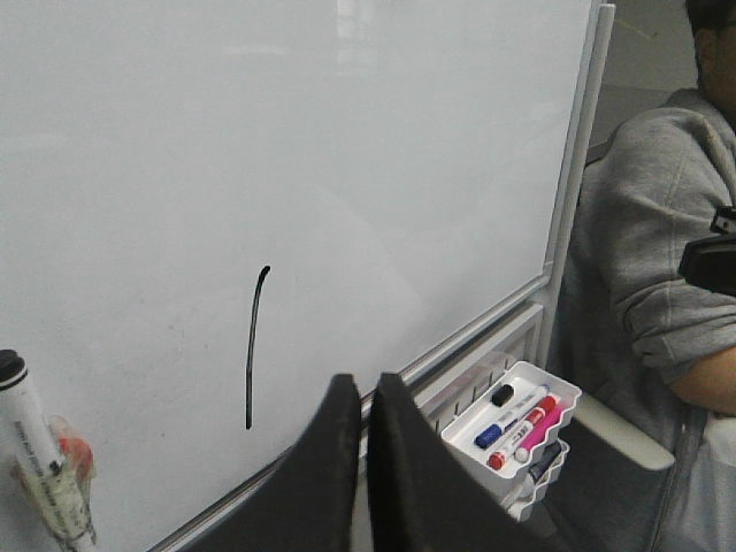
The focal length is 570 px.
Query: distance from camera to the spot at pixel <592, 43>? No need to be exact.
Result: 23 inches
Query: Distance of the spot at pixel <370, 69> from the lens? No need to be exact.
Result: 13 inches
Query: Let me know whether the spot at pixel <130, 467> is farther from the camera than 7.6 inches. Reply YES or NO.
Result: YES
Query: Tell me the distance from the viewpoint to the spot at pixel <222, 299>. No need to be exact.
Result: 12 inches
